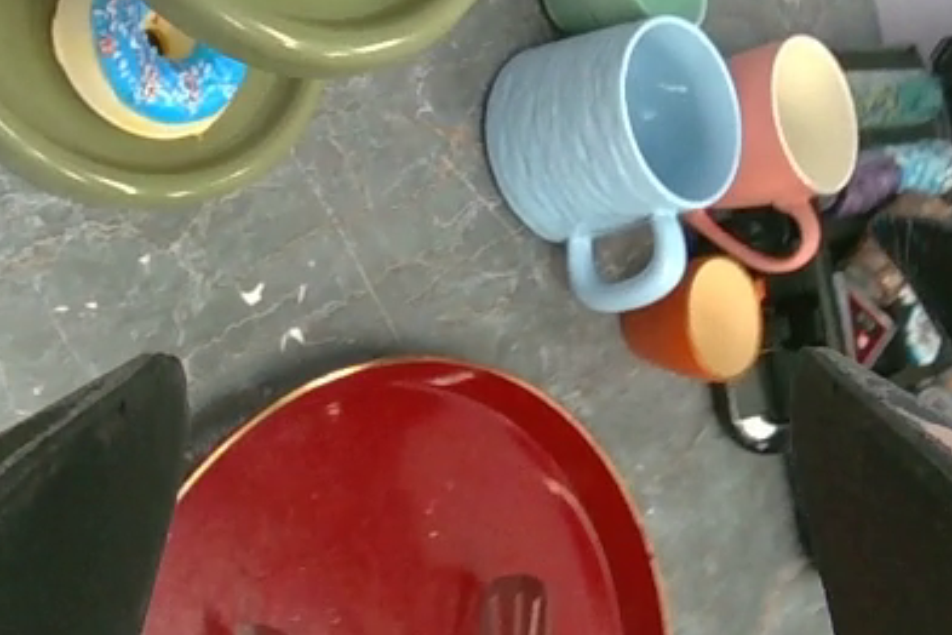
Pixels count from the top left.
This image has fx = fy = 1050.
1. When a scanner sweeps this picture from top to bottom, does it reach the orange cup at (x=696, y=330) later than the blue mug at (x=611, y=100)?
yes
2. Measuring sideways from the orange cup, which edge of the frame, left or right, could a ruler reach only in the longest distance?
left
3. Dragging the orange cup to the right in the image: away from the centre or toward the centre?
away from the centre
